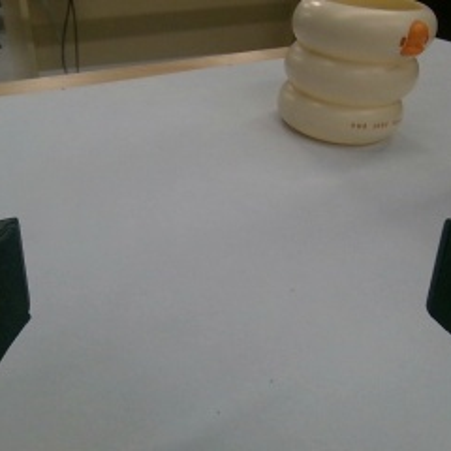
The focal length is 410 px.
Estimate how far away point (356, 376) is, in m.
0.171
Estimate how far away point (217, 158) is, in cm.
30.9
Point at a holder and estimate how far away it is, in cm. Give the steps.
Position in the image: (357, 77)
Opposite edges: (285, 56), (415, 79)
Size in the image = √((415 − 285)² + (79 − 56)²) = 132 px
Real size ≈ 9.8 cm
Distance = focal length × real size / size in the image = 410 × 9.8 / 132 = 30.4 cm
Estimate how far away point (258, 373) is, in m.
0.170
